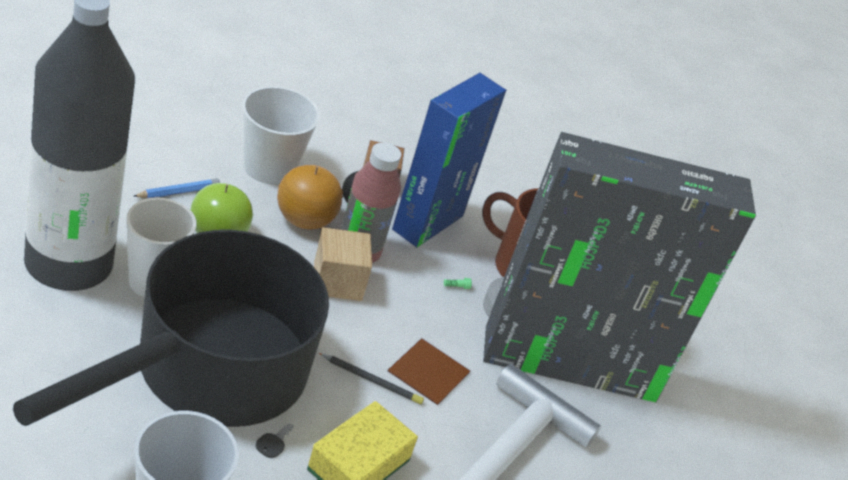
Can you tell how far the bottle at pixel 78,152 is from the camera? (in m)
1.21

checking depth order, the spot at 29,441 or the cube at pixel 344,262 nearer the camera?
spot at 29,441

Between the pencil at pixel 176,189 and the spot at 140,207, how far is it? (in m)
0.14

